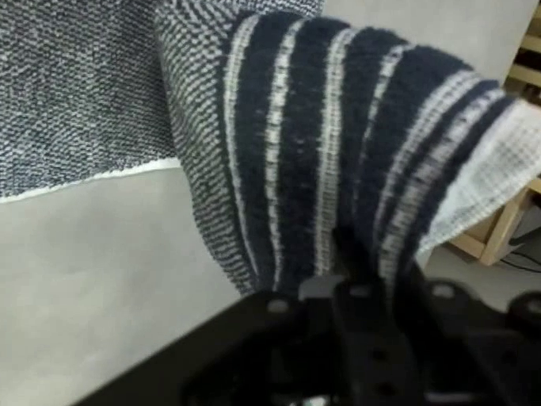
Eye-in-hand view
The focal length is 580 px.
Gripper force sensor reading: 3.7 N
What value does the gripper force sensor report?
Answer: The gripper force sensor reports 3.7 N.
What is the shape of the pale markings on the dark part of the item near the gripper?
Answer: Long, narrow stripes
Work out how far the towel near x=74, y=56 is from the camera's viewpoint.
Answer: approx. 30.6 cm
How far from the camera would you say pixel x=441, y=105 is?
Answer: approx. 14.4 cm
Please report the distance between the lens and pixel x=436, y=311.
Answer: approx. 12.1 cm
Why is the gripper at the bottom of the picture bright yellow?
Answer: The gripper is not bright yellow; it is black.
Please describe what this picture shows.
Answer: A black gripper is at a dark blue and white woven cloth, part of which is raised above a pale grey surface.
